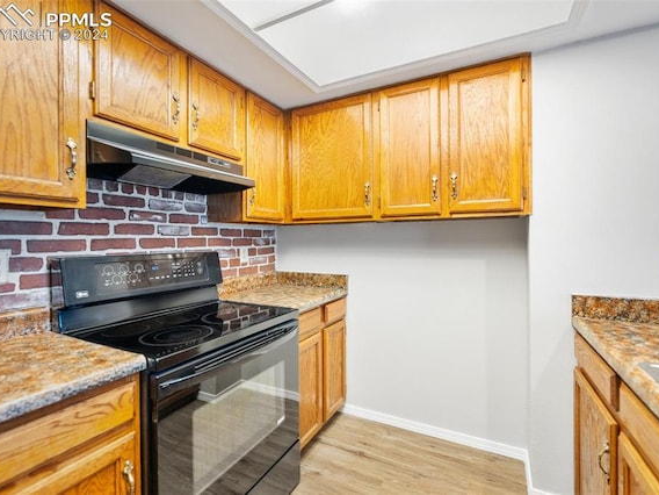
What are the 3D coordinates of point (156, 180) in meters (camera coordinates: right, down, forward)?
(-0.84, -0.32, 1.63)

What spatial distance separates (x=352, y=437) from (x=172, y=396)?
1.47 metres

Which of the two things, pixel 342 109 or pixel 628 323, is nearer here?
pixel 628 323

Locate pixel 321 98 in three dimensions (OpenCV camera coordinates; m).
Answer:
(-0.05, -0.98, 2.18)

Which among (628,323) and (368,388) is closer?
(628,323)

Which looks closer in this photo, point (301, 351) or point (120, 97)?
point (120, 97)

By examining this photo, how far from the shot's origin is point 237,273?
7.55ft

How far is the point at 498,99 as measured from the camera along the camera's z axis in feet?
5.59

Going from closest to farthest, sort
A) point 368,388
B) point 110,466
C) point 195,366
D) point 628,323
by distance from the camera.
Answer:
point 110,466 → point 195,366 → point 628,323 → point 368,388

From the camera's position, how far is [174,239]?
189 centimetres

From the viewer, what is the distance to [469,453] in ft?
6.54

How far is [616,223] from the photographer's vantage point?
146cm

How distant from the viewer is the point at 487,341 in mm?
2024

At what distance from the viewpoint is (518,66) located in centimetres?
165

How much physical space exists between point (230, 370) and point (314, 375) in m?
0.84

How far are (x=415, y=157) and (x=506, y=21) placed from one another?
73cm

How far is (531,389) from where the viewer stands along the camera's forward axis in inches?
64.7

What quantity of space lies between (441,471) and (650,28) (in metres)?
2.37

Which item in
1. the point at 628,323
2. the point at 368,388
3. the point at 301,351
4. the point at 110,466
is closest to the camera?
the point at 110,466

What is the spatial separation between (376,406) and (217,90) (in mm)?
2259

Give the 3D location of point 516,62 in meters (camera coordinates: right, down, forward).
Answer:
(0.95, -0.93, 1.66)

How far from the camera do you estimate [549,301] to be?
161 cm

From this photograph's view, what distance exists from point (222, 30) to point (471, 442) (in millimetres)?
2620
